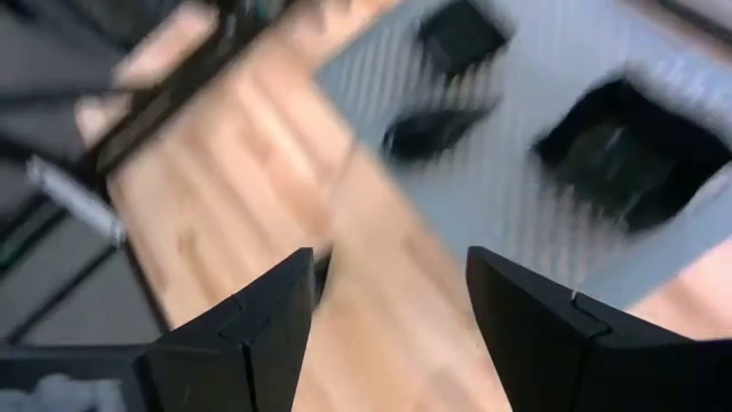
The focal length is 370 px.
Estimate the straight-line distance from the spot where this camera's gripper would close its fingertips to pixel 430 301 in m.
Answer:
0.34

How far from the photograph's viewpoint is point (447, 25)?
0.31 m

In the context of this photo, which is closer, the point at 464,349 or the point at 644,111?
the point at 644,111

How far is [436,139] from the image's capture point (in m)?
0.30

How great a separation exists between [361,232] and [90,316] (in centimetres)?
45.2

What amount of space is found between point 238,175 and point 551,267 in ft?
1.46

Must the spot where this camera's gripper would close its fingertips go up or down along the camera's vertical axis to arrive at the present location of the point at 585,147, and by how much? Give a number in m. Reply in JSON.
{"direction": "up", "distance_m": 0.057}

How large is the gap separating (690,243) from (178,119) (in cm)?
67.3

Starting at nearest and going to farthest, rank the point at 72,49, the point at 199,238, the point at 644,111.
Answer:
the point at 644,111 → the point at 199,238 → the point at 72,49

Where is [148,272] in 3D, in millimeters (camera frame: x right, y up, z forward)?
(-325, -107, 557)

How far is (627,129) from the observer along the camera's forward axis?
0.26 m

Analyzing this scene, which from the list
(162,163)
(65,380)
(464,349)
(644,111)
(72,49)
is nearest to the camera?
(65,380)

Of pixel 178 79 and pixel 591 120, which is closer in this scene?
pixel 591 120

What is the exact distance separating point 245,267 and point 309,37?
36.4cm

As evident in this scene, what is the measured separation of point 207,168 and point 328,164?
0.20 m

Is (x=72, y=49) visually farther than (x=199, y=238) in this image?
Yes

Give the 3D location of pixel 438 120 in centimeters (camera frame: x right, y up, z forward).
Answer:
(6.1, 6.6, 30.4)

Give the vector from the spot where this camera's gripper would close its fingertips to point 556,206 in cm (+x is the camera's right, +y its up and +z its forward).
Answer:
(13.0, 1.5, 16.1)

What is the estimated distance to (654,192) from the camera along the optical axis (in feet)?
0.79

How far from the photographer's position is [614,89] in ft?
0.81

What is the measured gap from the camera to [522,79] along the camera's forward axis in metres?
0.30

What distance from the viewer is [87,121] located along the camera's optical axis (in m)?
0.69

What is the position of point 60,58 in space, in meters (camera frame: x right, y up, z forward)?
(-1.185, 0.556, 1.436)

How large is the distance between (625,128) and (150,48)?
30.04 inches

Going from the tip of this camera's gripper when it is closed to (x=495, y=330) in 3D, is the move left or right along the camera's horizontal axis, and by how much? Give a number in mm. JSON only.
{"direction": "right", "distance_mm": 21}

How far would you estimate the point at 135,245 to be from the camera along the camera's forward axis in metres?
0.58

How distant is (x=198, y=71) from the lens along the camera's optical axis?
2.032 ft
